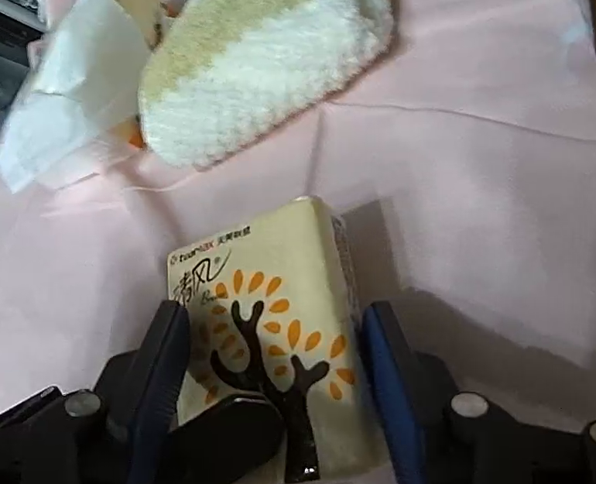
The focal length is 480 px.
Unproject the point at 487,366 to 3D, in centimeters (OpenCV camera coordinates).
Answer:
(4.9, 3.3, 11.5)

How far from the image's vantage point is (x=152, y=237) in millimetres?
209

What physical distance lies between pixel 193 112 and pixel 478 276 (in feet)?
0.419

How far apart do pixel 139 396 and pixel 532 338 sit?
0.094 metres

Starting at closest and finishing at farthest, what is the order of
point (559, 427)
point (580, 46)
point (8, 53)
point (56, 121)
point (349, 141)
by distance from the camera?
point (559, 427), point (580, 46), point (349, 141), point (56, 121), point (8, 53)

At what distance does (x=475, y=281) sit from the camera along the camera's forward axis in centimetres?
12.5

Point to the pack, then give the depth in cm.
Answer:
(268,348), 11.0 cm

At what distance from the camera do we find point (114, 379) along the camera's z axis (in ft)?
0.287

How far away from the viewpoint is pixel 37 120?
20.3 cm

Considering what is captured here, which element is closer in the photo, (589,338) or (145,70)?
(589,338)

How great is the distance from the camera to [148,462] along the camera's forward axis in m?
0.076

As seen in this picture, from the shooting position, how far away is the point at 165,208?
212mm

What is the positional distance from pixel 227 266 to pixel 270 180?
6.7 centimetres

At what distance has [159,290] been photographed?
19.3 centimetres

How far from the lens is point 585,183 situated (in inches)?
4.52

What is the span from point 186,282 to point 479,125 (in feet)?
0.332

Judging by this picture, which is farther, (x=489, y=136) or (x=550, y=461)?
(x=489, y=136)

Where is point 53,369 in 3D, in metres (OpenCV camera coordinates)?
(-0.125, 0.068, 0.216)
